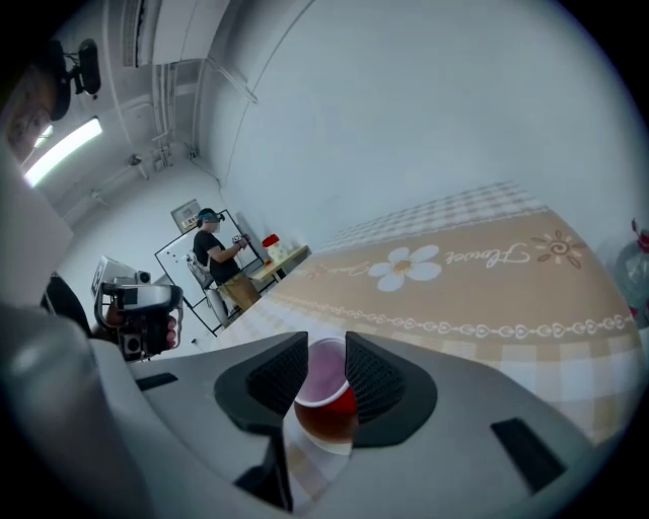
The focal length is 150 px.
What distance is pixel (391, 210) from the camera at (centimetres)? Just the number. 80.5
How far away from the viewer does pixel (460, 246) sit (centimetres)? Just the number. 26.5
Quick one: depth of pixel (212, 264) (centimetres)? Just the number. 125.8
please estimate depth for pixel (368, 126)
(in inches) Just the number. 24.0
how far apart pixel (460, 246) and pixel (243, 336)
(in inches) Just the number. 26.0
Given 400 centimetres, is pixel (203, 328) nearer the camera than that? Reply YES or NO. YES.
